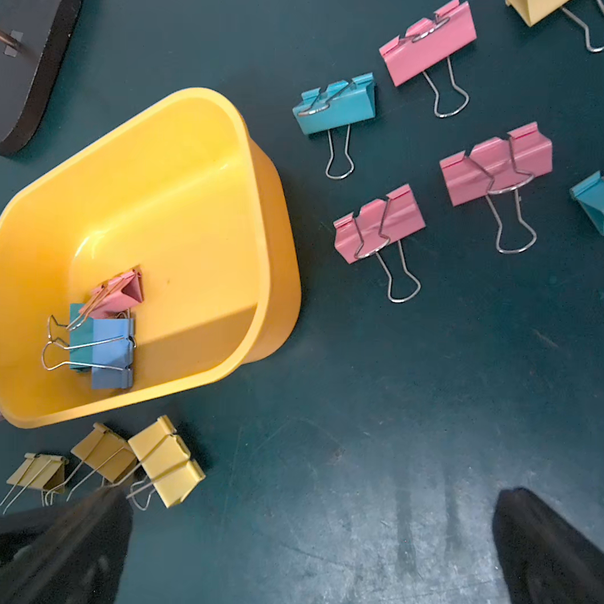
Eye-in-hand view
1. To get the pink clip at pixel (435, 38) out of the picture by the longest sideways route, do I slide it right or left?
left
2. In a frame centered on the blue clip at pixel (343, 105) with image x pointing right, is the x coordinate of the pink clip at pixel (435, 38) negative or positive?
positive
